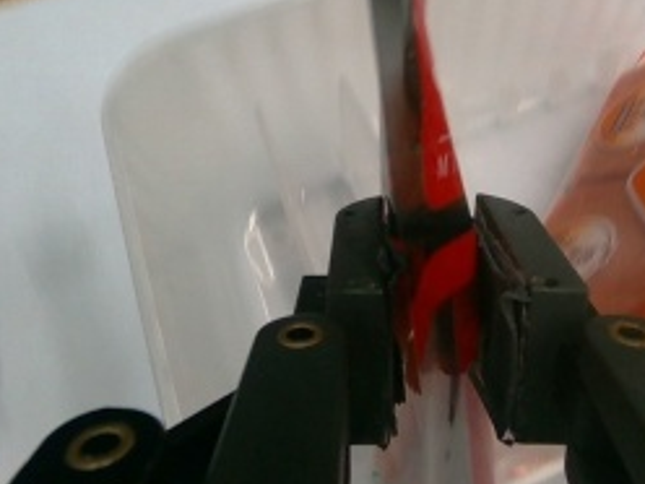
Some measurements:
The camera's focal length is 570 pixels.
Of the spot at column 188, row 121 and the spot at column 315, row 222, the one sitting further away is the spot at column 315, row 222.
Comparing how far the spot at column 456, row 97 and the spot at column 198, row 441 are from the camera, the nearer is the spot at column 198, row 441.
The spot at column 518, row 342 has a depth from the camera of 0.07 m.
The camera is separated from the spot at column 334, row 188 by 0.24 m.
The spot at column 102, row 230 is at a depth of 0.25 m.
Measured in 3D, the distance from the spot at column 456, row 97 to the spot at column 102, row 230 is 0.16 m.
